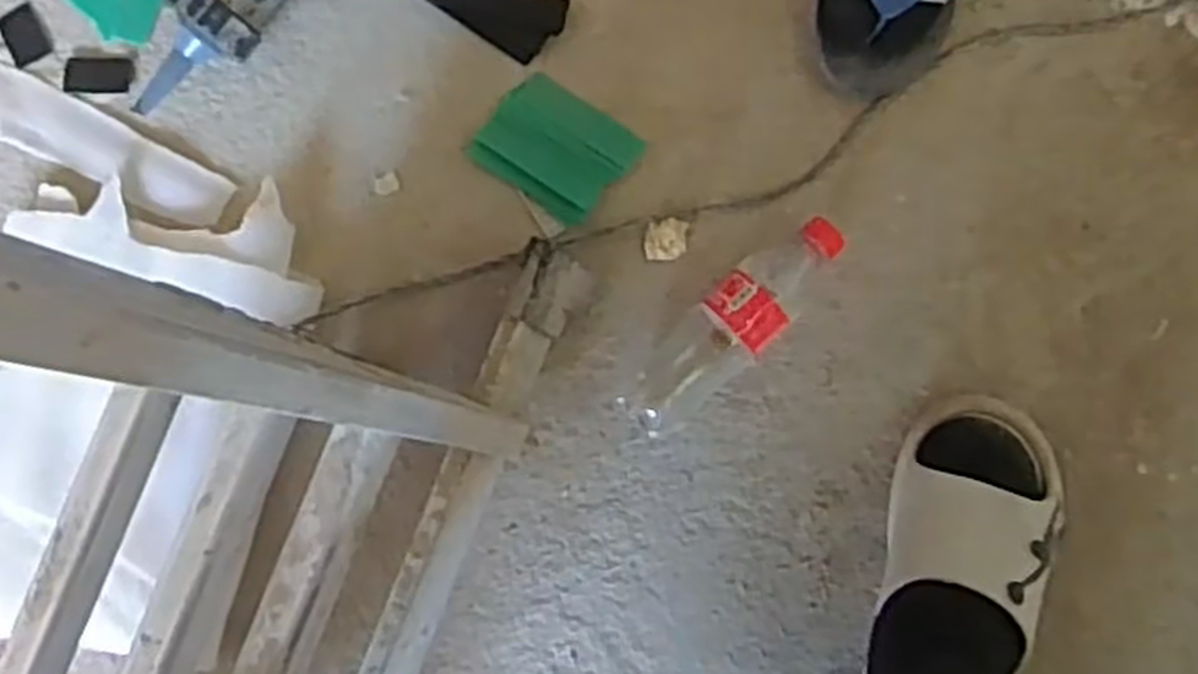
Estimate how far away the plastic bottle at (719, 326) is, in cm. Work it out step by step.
Opposite edges: (634, 418), (836, 227)
Real size ≈ 19.6 cm
Size in pixels = √((836 - 634)² + (418 - 227)²) = 278 px
Focal length ≈ 1030 px
Depth = focal length · real size / size in pixels = 1030 · 19.6 / 278 = 72.6 cm
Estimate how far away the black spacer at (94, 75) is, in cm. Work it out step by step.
Opposite edges: (63, 76), (135, 76)
Real size ≈ 5.5 cm
Size in pixels = 135 - 63 = 72 px
Depth = focal length · real size / size in pixels = 1030 · 5.5 / 72 = 78.7 cm
